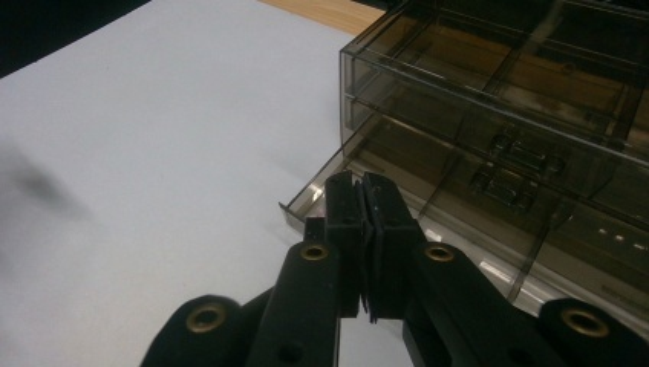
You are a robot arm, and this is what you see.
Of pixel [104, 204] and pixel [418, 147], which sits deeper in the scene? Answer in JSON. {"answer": "pixel [104, 204]"}
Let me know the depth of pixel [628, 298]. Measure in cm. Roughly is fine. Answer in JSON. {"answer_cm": 20}
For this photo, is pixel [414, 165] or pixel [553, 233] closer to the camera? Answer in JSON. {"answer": "pixel [553, 233]"}
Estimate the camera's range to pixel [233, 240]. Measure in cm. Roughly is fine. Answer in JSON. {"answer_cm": 25}
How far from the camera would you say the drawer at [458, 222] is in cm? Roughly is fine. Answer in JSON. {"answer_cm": 24}
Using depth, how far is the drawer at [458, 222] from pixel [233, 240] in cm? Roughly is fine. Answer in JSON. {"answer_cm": 17}
